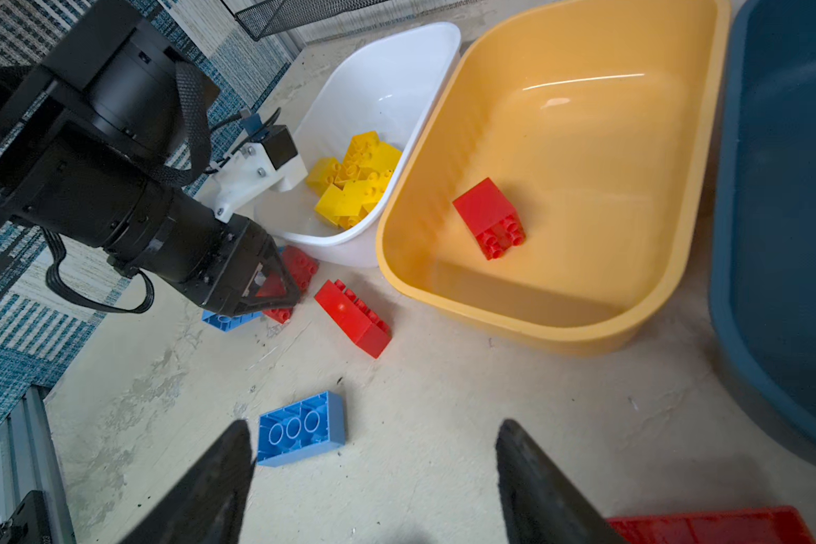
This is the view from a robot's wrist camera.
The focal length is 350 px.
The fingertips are 142mm off the table.
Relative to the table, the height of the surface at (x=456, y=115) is 50mm.
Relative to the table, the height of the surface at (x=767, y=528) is 16mm.
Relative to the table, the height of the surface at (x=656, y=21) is 45mm.
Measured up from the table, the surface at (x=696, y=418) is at 0mm.
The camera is 236mm above the table.
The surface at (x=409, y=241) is 41mm above the table.
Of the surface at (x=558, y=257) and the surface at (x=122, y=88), the surface at (x=558, y=257) is lower.
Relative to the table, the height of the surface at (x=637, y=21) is 45mm.
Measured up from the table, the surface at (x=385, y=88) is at 18mm.
